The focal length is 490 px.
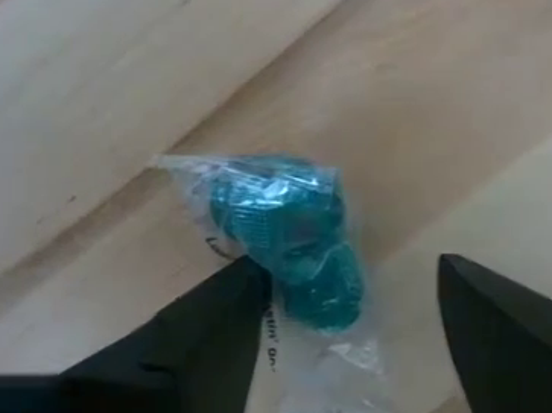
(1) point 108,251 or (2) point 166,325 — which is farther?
(1) point 108,251

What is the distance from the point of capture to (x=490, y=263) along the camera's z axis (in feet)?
0.351

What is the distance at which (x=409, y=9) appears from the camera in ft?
0.290

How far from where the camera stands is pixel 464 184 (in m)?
0.101

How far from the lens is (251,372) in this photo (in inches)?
3.86

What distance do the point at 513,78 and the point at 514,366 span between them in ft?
0.182

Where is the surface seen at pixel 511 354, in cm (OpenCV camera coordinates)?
(3.6, 2.3, 7.4)

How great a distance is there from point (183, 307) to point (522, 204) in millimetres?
74

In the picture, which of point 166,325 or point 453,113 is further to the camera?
point 453,113

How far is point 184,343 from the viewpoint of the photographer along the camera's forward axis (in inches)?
2.64

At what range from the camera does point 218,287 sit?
0.087 metres

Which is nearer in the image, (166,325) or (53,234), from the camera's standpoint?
(166,325)

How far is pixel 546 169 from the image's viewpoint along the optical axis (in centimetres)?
10.1

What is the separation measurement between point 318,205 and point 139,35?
4.4 centimetres

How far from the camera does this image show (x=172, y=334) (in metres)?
0.070

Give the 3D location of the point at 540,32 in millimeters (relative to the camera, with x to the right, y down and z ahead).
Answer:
(52, -34, 92)

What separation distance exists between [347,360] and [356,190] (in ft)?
0.130

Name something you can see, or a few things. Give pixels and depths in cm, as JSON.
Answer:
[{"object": "teal wrapped candy", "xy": [289, 239], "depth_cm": 9.2}]
